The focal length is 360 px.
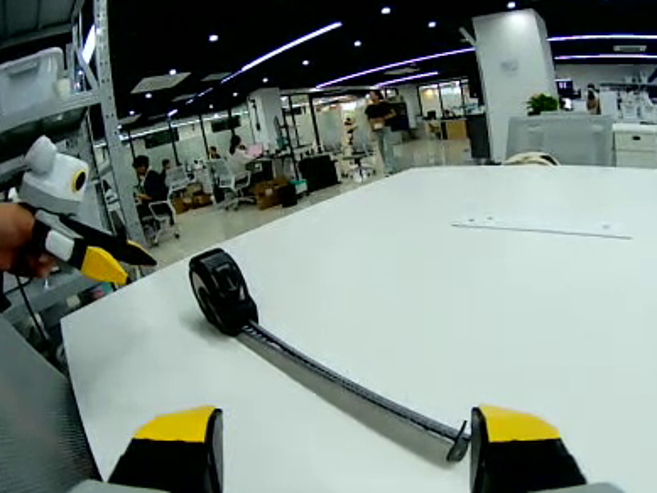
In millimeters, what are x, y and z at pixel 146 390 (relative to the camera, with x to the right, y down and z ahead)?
(-176, 138, 291)

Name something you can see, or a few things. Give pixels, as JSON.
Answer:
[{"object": "hook", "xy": [453, 443]}]

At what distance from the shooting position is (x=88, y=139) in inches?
51.21

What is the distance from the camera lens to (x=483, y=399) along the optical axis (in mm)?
213

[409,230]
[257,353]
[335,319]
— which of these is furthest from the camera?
[409,230]

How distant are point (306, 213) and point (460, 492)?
2.483ft

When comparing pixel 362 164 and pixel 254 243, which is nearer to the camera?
pixel 254 243

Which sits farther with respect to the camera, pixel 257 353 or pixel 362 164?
pixel 362 164

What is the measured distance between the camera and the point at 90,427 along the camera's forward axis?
24.0 centimetres

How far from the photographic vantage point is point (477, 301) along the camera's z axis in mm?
335

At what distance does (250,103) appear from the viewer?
18.236ft

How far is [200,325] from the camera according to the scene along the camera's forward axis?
408mm

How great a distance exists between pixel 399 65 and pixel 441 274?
570.5 cm

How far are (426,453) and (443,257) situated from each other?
0.31 meters

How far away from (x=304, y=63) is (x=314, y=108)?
2.761 feet

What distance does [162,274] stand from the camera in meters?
0.64

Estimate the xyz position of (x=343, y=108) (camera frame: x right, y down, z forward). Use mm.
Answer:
(228, -2211, 5438)

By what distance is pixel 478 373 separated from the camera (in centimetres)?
23.7
